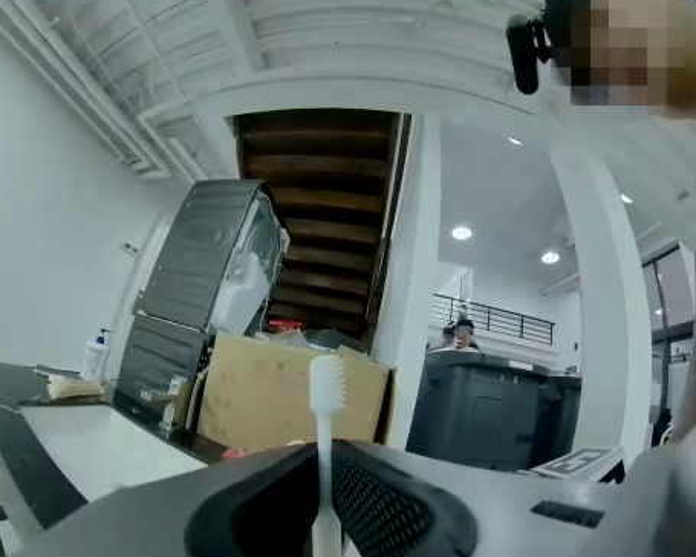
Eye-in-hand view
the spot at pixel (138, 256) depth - 2.06 m.
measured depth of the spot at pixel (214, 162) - 2.04 m.
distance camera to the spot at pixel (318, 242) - 2.12 m.
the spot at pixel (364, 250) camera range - 2.06 m.
